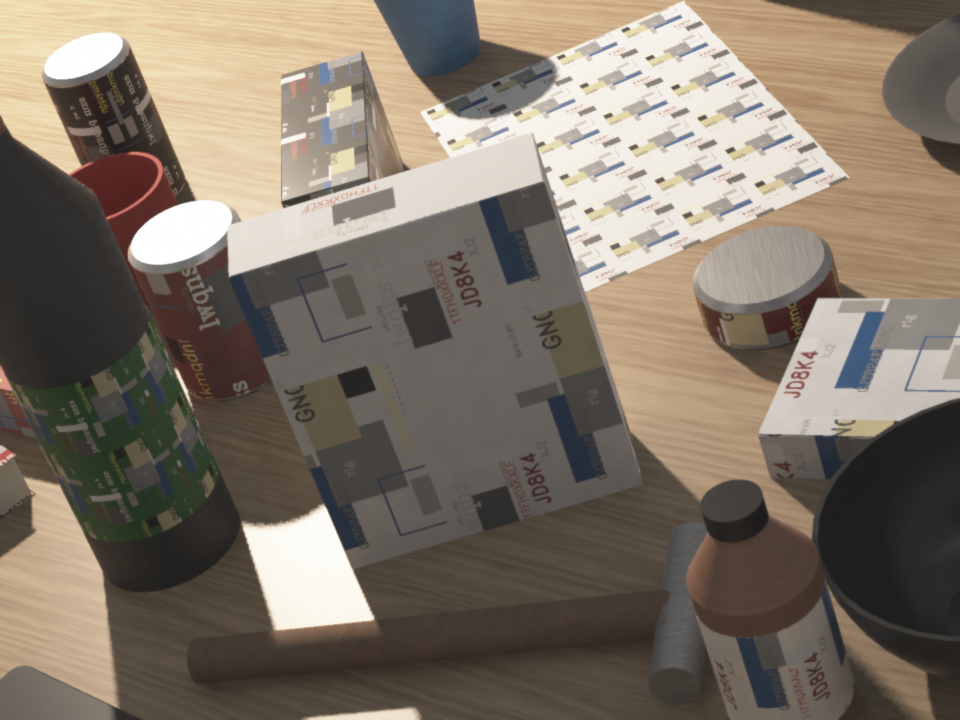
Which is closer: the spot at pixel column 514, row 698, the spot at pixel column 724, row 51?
The spot at pixel column 514, row 698.
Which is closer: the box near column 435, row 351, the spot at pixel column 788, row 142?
The box near column 435, row 351.
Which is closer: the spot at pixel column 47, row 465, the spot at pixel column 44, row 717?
The spot at pixel column 44, row 717.
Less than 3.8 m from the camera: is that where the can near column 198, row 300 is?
Yes.
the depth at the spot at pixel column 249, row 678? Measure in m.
1.44 m.
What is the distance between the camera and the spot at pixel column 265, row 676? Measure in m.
1.44 m.
